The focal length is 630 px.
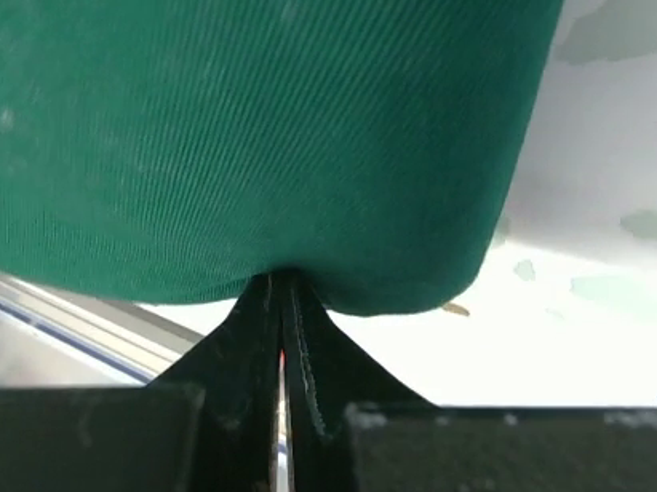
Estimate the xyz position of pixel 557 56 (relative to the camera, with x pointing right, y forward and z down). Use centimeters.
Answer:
(3.8, 10.5, -3.2)

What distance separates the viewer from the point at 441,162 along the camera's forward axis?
0.314 ft

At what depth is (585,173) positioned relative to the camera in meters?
0.121

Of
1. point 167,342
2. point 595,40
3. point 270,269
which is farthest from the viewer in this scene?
point 167,342

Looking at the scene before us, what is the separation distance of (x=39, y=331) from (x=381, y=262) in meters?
0.387

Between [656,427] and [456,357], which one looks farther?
[456,357]

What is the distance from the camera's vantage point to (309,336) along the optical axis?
102 millimetres

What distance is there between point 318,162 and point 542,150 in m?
0.049

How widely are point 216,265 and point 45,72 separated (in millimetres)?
51

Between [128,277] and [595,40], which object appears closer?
[595,40]

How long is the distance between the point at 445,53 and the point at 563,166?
0.170 ft

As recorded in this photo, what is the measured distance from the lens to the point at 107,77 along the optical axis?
0.297 ft

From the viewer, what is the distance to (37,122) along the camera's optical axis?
0.102 metres

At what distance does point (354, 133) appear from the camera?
0.092 metres

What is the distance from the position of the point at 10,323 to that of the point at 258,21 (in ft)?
1.512

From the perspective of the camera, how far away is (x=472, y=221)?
0.357 ft

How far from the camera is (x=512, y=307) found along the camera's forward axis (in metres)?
0.164

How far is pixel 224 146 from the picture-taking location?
0.319 ft

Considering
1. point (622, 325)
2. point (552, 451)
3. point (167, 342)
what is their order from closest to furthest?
point (552, 451), point (622, 325), point (167, 342)

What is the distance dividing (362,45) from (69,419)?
0.200 feet

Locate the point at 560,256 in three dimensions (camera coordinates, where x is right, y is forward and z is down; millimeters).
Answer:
(51, 141, 2)

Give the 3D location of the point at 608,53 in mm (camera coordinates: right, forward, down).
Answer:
(44, 100, -31)

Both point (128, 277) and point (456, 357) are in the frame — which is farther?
point (456, 357)
